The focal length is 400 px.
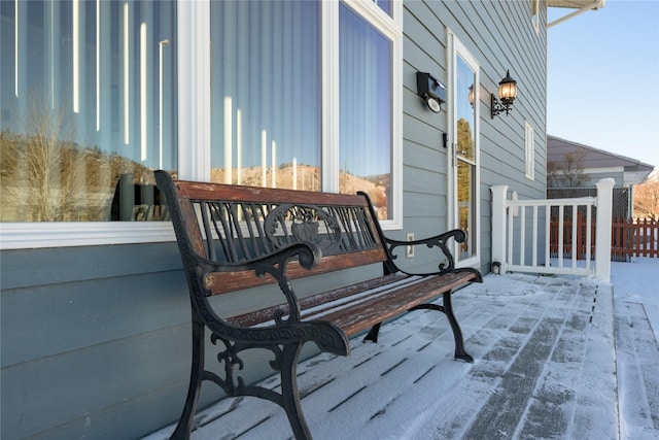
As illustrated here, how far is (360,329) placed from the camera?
45.9 inches

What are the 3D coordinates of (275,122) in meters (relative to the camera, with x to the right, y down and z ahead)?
(-0.27, -0.48, 1.97)

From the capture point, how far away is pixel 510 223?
15.4 ft

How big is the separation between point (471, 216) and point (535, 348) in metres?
2.33

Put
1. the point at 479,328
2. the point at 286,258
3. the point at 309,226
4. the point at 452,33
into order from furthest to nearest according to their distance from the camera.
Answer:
the point at 452,33 → the point at 479,328 → the point at 309,226 → the point at 286,258

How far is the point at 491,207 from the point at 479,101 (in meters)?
1.27

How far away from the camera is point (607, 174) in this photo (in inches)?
482

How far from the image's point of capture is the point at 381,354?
2.02 metres

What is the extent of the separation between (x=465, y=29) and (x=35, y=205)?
410 centimetres

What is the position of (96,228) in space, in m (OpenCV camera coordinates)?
(-0.68, 0.02, 1.17)

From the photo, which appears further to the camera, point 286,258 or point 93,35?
point 93,35

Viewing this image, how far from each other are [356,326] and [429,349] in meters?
1.10

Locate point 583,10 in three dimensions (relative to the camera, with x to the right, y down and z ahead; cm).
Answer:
(536, -441, 848)

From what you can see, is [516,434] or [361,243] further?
[361,243]

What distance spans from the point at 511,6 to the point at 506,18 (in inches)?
17.6

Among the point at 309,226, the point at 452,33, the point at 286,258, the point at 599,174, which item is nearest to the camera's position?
the point at 286,258

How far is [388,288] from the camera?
183 cm

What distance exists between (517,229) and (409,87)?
366 cm

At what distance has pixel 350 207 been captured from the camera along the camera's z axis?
2.13 metres

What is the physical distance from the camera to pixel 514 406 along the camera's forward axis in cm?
149

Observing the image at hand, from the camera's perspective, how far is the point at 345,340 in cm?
95

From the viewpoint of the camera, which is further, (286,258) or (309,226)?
(309,226)

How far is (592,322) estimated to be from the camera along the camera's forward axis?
266 centimetres
